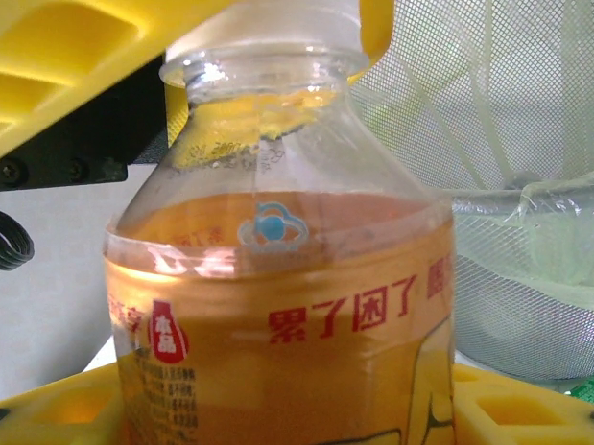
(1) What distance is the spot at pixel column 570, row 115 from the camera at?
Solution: 0.341 metres
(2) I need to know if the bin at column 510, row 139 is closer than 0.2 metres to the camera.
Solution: Nope
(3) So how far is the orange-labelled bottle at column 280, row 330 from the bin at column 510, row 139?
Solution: 0.407 metres
